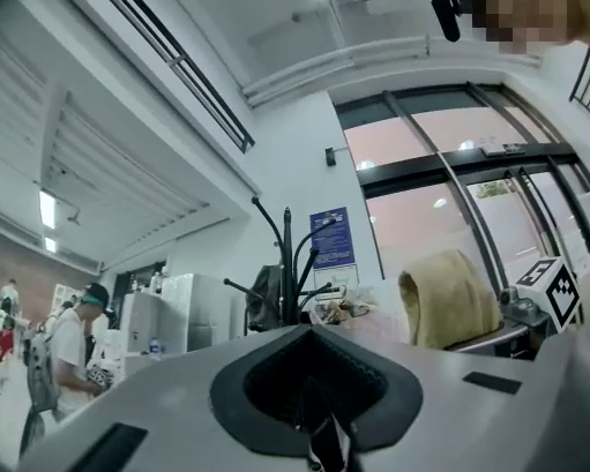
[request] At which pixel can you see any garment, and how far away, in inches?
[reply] (452, 298), 5.5 in
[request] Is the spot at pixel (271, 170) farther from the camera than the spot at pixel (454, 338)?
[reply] Yep
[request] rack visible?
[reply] Yep
